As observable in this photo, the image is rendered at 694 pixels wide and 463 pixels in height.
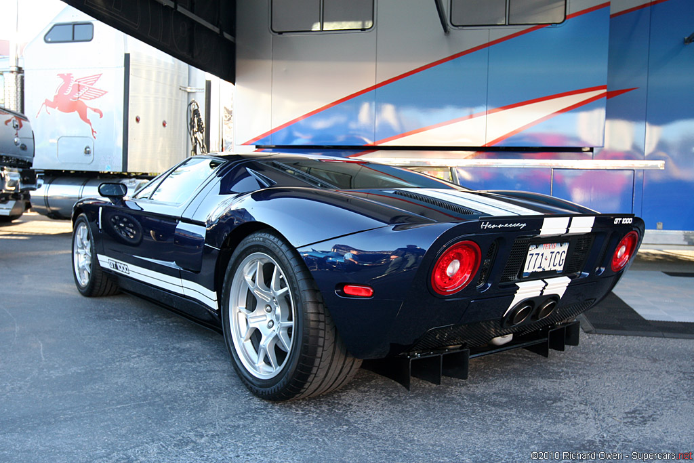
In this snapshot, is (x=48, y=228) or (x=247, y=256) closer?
(x=247, y=256)

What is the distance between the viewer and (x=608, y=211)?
5.93 m

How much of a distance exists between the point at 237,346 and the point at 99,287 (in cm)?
208

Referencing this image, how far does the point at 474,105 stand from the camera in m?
6.02

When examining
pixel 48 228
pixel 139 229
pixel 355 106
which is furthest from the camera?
pixel 48 228

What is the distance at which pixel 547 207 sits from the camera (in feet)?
8.79

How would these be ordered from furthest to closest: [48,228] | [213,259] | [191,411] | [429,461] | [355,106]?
1. [48,228]
2. [355,106]
3. [213,259]
4. [191,411]
5. [429,461]

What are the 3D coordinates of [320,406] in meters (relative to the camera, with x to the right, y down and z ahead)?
(-0.11, 0.72, 2.37)

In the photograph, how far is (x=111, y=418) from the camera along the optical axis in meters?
2.21

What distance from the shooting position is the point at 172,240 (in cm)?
304

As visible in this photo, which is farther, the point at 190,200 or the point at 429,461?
the point at 190,200

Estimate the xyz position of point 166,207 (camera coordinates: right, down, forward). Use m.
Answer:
(-1.01, -0.13, 3.24)

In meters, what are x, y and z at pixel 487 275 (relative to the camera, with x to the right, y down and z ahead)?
(0.52, 0.16, 2.12)

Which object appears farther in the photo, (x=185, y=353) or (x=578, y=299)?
(x=185, y=353)

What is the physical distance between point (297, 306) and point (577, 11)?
196 inches

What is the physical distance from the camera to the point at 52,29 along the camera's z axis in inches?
357

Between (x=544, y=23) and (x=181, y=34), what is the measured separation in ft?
12.7

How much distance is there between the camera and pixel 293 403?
7.84ft

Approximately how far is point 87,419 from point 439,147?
15.6 ft

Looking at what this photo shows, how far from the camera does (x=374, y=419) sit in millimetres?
2244

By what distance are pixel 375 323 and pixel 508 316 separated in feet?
1.88

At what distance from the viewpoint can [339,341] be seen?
2.20 meters

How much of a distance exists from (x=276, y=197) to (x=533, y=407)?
138 cm
